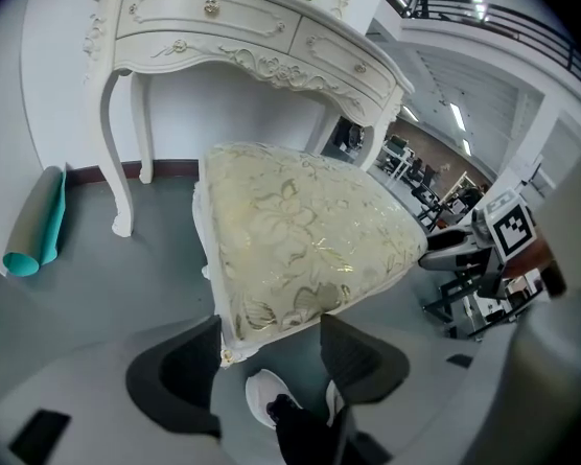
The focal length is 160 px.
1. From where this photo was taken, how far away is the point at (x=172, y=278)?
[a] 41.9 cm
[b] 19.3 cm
a
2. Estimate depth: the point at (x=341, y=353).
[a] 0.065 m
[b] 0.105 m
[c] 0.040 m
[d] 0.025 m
a
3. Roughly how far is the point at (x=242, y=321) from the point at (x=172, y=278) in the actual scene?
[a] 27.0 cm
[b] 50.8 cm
b
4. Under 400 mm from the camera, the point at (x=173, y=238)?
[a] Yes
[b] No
b
